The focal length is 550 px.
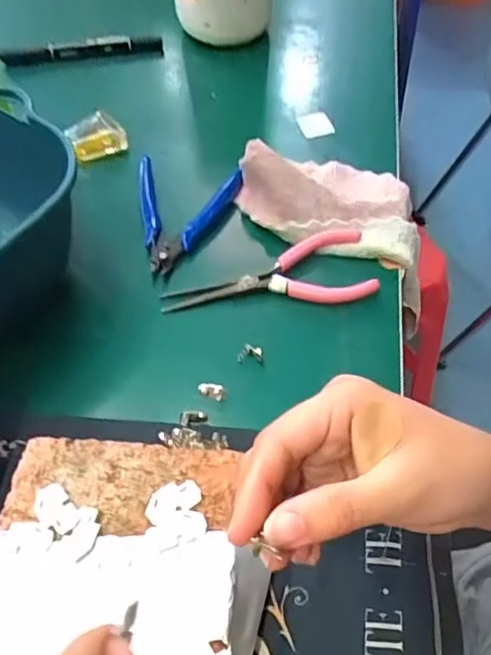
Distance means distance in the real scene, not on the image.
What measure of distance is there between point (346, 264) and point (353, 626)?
9.91 inches

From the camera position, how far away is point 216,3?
57.4 centimetres

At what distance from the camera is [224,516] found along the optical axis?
0.24 m

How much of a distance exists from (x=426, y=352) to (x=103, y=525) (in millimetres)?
713

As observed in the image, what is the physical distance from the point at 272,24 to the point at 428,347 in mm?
465

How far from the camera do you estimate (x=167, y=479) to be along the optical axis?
257 millimetres

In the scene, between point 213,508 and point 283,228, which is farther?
point 283,228

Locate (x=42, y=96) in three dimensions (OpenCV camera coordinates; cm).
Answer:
(-17.9, -19.0, 59.2)

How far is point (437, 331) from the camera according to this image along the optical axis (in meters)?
0.85

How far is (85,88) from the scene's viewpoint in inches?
23.36

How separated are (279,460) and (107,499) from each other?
9.9 cm

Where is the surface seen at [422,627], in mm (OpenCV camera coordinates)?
(90, 152, 247)

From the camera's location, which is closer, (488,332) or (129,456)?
(129,456)

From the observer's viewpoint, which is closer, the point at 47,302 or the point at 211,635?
the point at 211,635

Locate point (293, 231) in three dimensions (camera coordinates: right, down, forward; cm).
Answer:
(3.6, -5.9, 42.1)

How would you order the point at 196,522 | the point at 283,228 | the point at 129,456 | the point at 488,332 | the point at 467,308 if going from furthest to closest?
the point at 467,308
the point at 488,332
the point at 283,228
the point at 129,456
the point at 196,522

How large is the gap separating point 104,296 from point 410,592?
30.7cm

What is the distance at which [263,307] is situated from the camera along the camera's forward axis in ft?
1.33

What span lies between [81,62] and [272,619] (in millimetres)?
519

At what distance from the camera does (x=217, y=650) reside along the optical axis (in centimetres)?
20.3

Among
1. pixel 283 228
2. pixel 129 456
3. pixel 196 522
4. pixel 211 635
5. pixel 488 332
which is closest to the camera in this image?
pixel 211 635

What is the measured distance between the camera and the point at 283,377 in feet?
1.42

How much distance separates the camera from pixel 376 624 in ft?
0.81
